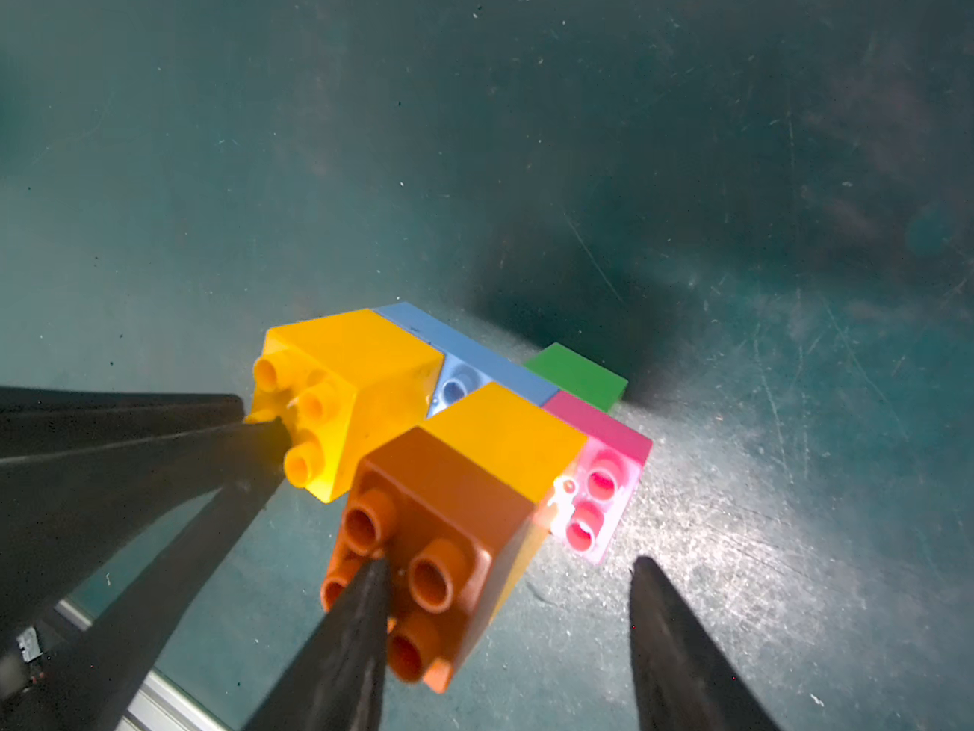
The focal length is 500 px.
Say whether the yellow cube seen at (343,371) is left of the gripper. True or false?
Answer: true
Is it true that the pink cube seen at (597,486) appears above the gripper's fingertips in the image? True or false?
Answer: True.
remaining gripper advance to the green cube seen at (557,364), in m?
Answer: Approx. 0.077 m.
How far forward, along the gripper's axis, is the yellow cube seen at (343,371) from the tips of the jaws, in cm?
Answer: Around 3.3 cm to go.
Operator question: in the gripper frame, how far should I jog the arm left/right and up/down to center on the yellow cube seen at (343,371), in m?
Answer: Move 0.035 m to the left and 0.025 m up.
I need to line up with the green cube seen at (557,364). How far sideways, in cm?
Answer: Around 2.0 cm to the right.
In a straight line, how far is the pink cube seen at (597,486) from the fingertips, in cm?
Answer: My estimate: 3.7 cm.
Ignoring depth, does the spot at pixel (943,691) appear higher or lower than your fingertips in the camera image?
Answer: The spot at pixel (943,691) is lower in the camera image.
